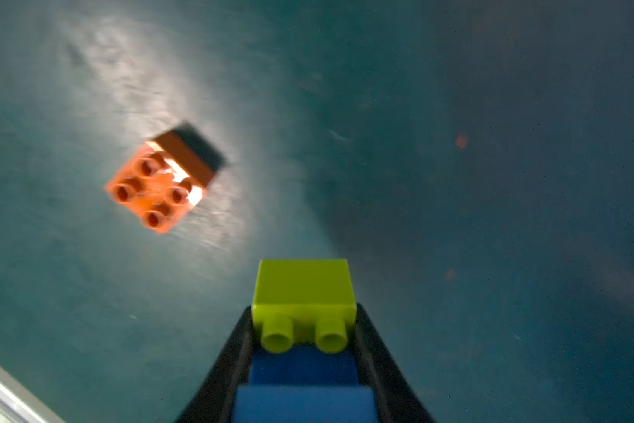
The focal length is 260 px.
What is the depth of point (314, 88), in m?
0.124
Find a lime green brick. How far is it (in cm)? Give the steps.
Position in the image: (304, 307)
Endpoints: (252, 306), (356, 306)
Span in pixels = 356 - 252 = 104 px
True span ≈ 3.2 cm
Depth = focal length × true span / span in pixels = 260 × 3.2 / 104 = 8.0 cm
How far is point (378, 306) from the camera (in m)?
0.169
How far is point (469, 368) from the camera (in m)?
0.194
